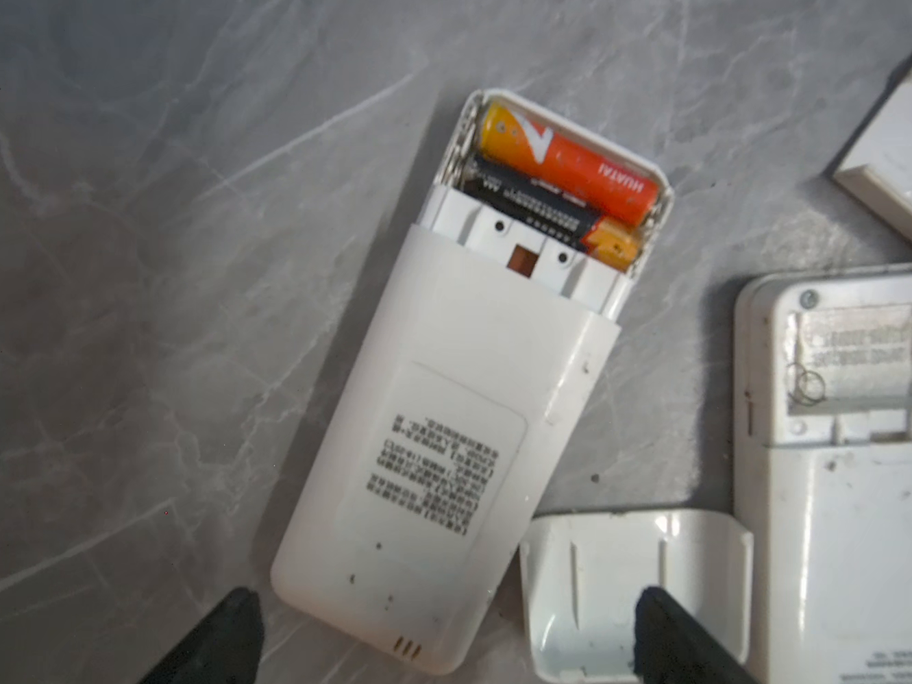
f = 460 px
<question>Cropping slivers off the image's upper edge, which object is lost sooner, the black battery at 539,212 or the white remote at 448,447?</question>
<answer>the black battery</answer>
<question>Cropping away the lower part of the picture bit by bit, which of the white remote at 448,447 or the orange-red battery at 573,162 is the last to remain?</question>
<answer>the orange-red battery</answer>
